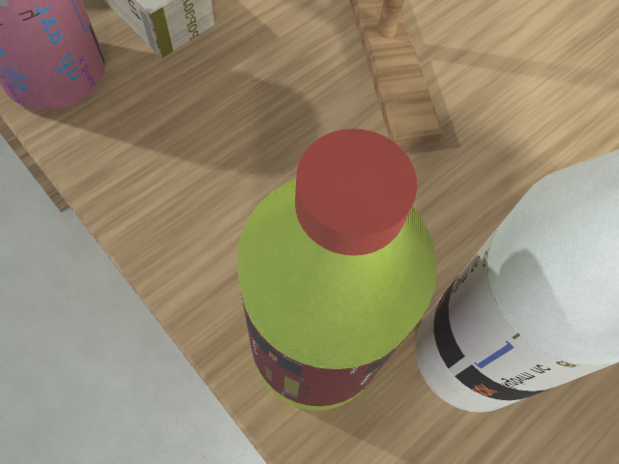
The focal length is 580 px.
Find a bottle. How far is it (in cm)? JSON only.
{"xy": [334, 279], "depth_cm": 16.0}
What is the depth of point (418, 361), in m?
0.30
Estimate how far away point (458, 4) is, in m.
0.40
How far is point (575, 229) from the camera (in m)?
0.15
